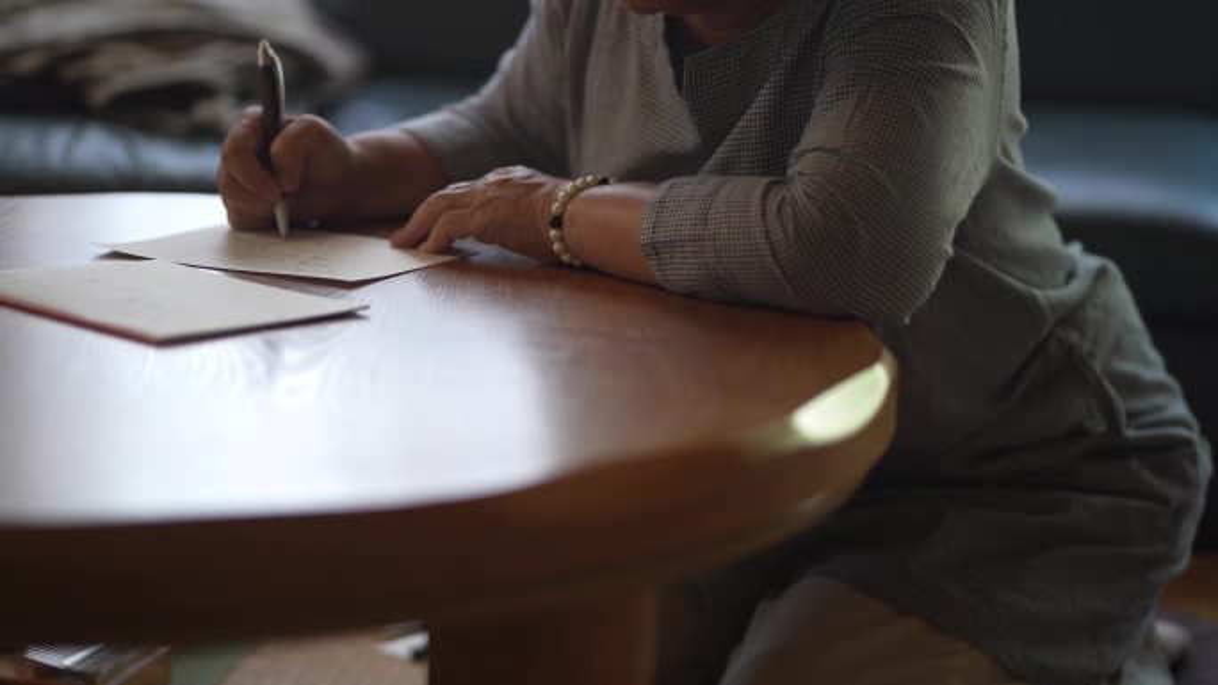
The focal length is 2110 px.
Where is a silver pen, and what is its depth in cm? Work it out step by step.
Pixel: (271, 116)
Opposite edges: (266, 41), (280, 237)
Span in the image = sqrt((280 - 266)^2 + (237 - 41)^2) = 196 px
Physical span: about 14.5 cm
Distance = focal length * physical span / span in the image = 2110 * 14.5 / 196 = 156.1 cm
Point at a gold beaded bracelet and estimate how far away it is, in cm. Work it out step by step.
Pixel: (561, 212)
Opposite edges: (556, 253), (581, 177)
Span in the image = sqrt((581 - 556)^2 + (253 - 177)^2) = 80 px
Physical span: about 5.3 cm
Distance = focal length * physical span / span in the image = 2110 * 5.3 / 80 = 139.8 cm
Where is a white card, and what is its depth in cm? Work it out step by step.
Pixel: (287, 255)
Opposite edges: (109, 248), (454, 258)
Span in the image = sqrt((454 - 109)^2 + (258 - 248)^2) = 345 px
Physical span: about 23.8 cm
Distance = focal length * physical span / span in the image = 2110 * 23.8 / 345 = 145.6 cm
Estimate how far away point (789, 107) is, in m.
1.419
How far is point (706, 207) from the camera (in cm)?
131.4
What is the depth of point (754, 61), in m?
1.440
